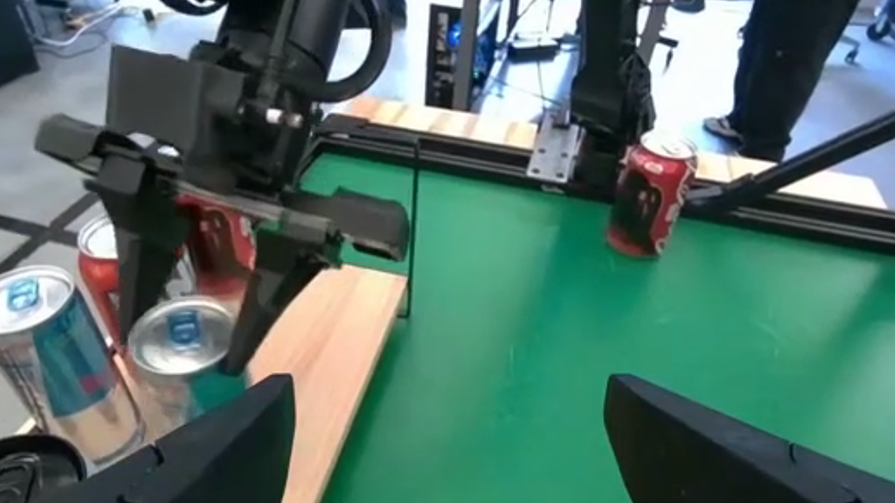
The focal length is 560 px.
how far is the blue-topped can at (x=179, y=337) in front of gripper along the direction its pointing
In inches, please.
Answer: around 6.1 inches
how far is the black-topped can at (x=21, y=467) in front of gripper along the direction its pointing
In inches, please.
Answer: around 2.5 inches
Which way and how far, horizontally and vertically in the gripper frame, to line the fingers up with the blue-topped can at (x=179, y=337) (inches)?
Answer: 4.6 inches left, 2.1 inches down
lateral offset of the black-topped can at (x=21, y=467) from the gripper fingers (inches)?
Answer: 5.5 inches left
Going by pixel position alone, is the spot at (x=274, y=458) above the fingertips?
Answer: no
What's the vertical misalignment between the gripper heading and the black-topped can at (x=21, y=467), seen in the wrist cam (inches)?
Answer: 2.5 inches down
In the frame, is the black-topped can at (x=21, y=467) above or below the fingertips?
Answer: below
